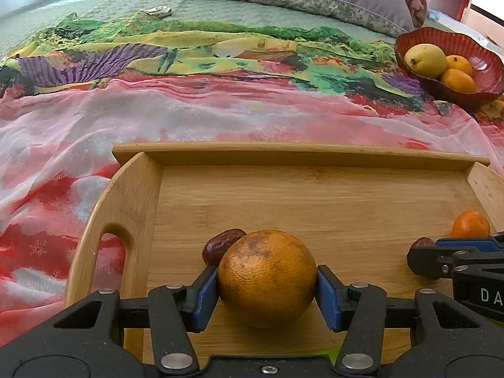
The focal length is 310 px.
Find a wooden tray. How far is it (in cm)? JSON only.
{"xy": [312, 201], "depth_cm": 23.0}
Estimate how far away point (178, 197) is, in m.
0.22
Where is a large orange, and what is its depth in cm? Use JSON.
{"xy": [267, 277], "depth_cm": 12.7}
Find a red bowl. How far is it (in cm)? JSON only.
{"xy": [485, 73], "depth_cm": 42.2}
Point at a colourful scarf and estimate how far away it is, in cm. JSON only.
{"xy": [146, 110], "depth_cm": 28.7}
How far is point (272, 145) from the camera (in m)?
0.24
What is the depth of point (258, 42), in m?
0.43
